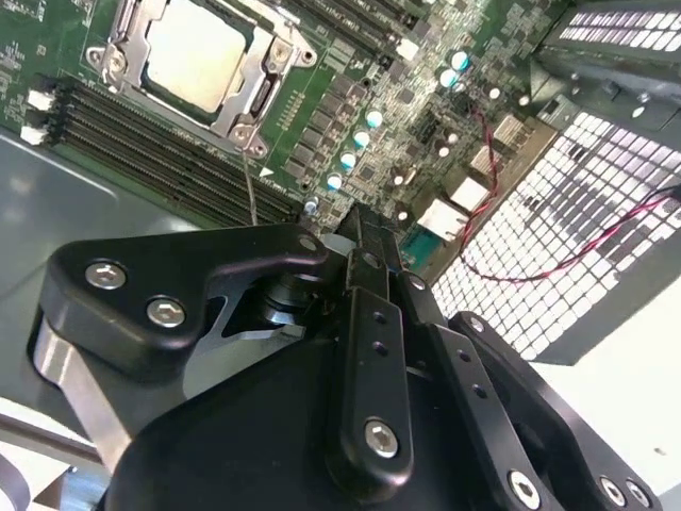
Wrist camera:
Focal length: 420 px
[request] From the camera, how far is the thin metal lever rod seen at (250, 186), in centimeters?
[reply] 24.4 cm.
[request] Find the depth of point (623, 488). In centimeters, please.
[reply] 7.8 cm.
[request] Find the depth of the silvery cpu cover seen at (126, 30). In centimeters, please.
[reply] 20.3 cm.
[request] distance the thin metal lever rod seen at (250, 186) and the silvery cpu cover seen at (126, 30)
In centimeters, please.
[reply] 9.7 cm.
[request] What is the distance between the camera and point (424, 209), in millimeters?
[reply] 224 mm.
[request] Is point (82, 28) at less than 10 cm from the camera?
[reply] No.
